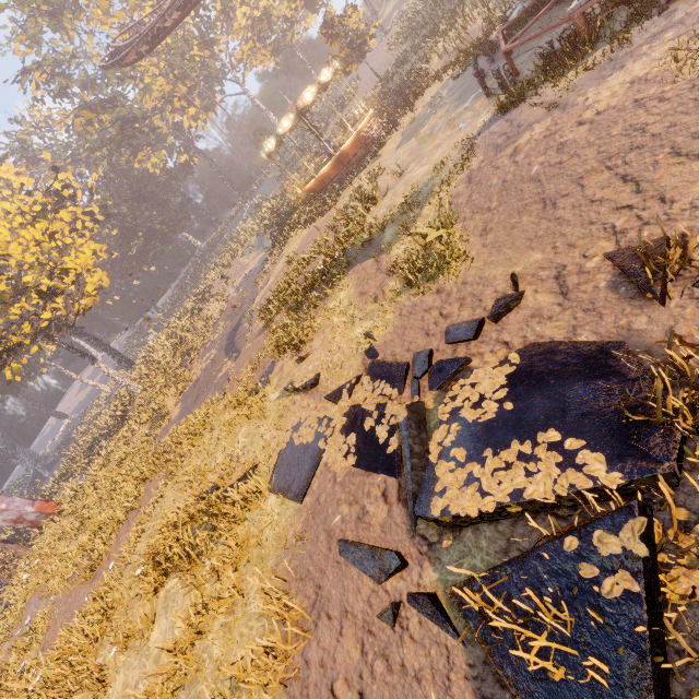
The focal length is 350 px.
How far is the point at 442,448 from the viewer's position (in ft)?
13.6

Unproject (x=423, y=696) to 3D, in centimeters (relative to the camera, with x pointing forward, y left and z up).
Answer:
(305, -64, -303)

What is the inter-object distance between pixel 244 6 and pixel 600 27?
6000 centimetres

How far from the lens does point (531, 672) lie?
2529mm

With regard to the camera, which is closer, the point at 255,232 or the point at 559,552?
the point at 559,552

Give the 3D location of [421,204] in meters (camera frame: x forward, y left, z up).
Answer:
(9.79, -2.00, 4.05)

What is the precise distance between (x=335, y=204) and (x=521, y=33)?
1124 centimetres

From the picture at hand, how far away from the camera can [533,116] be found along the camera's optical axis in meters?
7.82

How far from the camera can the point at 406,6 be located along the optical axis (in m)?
43.1

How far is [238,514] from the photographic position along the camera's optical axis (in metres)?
6.85

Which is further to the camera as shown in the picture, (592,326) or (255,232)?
(255,232)

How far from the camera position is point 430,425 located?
4.89 metres

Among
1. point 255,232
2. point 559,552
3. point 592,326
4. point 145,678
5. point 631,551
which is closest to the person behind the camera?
point 631,551

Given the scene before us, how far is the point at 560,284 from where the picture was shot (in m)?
4.73

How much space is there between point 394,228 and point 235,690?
9849mm

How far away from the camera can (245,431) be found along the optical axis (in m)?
8.79

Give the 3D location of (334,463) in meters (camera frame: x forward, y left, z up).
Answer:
(5.87, 0.25, -1.92)

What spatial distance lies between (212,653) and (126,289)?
246 feet

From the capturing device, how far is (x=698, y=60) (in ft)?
16.0

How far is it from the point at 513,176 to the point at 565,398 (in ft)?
17.4

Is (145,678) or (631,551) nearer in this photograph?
(631,551)

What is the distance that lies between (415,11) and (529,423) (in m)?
48.4

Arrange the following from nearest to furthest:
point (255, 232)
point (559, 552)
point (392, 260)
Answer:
point (559, 552)
point (392, 260)
point (255, 232)
